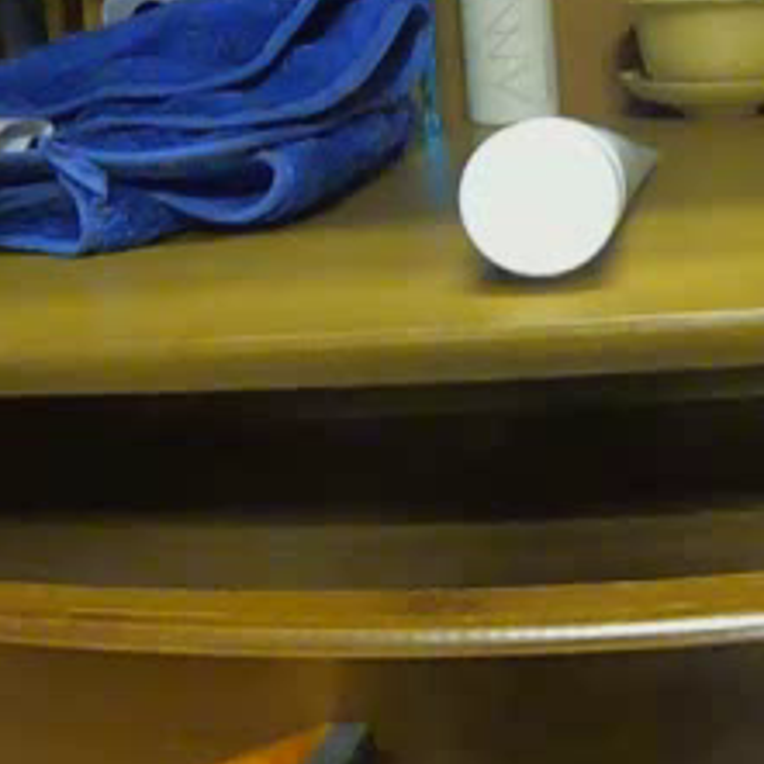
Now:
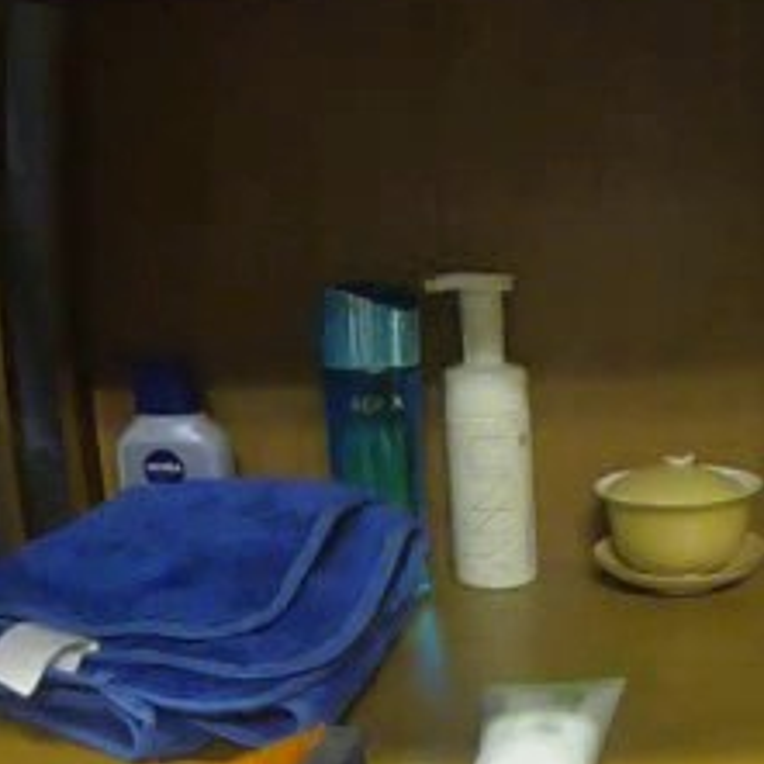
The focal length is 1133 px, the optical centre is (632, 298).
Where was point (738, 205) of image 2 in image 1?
out of view
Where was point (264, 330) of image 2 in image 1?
out of view
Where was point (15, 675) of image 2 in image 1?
out of view
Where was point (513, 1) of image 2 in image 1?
out of view
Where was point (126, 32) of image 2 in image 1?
out of view
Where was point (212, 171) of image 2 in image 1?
out of view
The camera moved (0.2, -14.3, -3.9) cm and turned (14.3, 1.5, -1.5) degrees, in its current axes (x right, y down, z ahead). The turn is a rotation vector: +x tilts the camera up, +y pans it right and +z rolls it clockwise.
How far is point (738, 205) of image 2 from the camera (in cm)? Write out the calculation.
Same point in image 1: out of view, so can't triangulate
Depth ≈ 67.0 cm
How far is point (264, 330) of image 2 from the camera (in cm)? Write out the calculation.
Same point in image 1: out of view, so can't triangulate
Depth ≈ 65.9 cm
